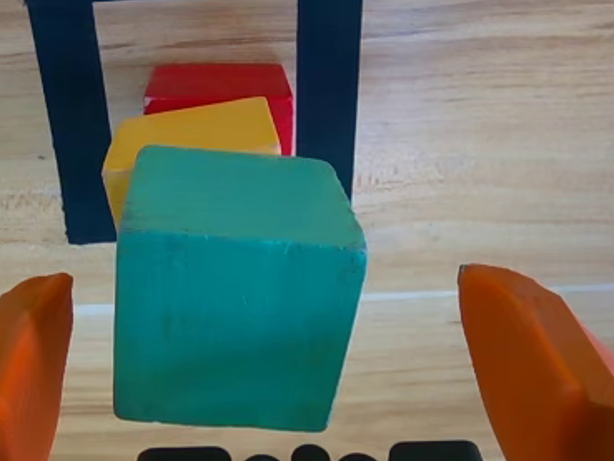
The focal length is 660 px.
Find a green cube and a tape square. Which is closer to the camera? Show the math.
Green cube: at (233, 288), depth ~ 10.0 cm
Tape square: at (64, 89), depth ~ 21.1 cm
Comparison: 10.0 < 21.1
Answer: green cube
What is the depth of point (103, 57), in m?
0.206
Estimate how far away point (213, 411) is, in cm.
11.4
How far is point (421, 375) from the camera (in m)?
0.270
